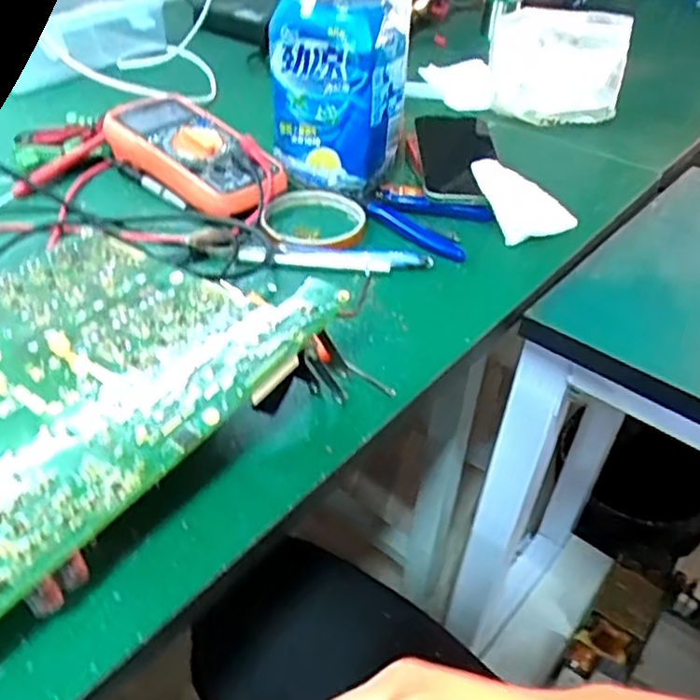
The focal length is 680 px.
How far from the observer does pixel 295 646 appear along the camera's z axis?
23.22 inches

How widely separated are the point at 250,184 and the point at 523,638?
0.721m

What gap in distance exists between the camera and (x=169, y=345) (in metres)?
0.348

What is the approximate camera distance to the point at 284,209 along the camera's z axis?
57.2cm

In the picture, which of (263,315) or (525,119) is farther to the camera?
(525,119)

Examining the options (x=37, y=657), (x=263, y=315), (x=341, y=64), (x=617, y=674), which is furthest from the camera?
(x=617, y=674)

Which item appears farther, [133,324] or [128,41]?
[128,41]

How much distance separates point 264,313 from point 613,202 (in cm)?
50.5

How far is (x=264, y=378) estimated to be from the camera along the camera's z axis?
32.7 centimetres

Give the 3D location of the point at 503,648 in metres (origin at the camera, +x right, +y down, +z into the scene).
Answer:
(0.209, 0.405, 0.929)

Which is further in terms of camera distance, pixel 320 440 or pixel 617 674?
pixel 617 674

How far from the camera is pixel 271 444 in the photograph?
379 millimetres

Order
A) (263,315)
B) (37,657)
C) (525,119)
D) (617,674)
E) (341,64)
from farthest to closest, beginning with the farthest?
(617,674) → (525,119) → (341,64) → (263,315) → (37,657)

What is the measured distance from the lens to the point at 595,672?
842 mm

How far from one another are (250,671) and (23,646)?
1.109 feet

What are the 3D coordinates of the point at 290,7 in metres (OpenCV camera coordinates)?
(-0.046, -0.264, 0.526)

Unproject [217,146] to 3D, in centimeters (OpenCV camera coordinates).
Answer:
(-11.1, -17.1, 57.3)

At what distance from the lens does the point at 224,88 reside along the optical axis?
793 millimetres

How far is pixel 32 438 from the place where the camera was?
1.012 feet

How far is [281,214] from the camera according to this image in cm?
56.8

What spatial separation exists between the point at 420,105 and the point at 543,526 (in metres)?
0.645

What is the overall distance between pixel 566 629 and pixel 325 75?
2.531 ft

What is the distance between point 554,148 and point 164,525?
57.2 centimetres
